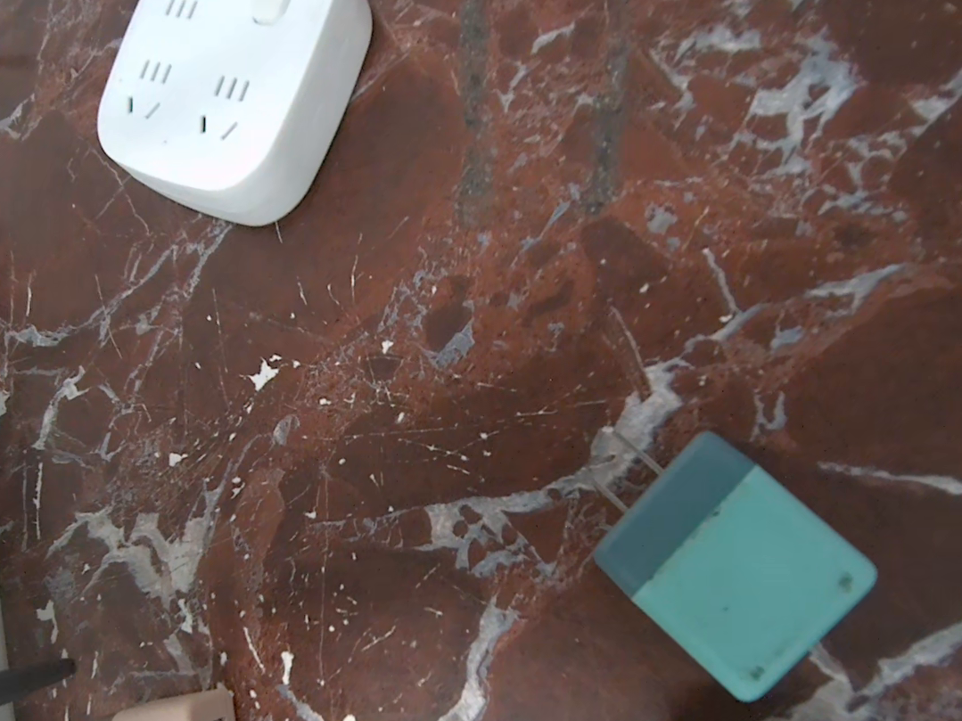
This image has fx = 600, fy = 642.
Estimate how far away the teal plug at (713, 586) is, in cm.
12.8
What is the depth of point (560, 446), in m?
0.183
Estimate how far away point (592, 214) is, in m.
0.190
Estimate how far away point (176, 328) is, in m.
0.254
